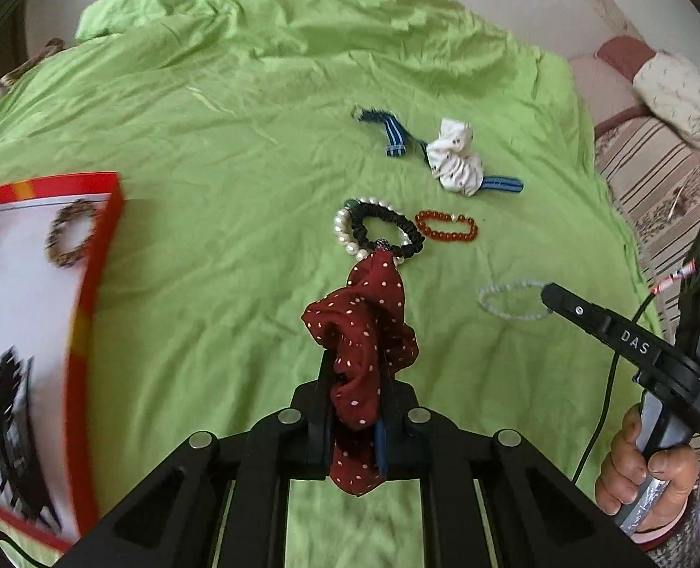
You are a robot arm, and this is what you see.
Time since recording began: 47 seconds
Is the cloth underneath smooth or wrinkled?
Somewhat wrinkled

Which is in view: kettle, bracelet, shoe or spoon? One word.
Bracelet

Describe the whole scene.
A black gripper holds a dark red fabric piece with white dots above a green sheet. Scrunchies and beaded bracelets lie on the sheet, with a red-edged white tray or board on the left. On the right, a hand holds another black device marked DAS.

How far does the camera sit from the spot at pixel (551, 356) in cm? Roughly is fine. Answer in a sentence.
The camera is separated from the spot at pixel (551, 356) by 23 cm.

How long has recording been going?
47 seconds

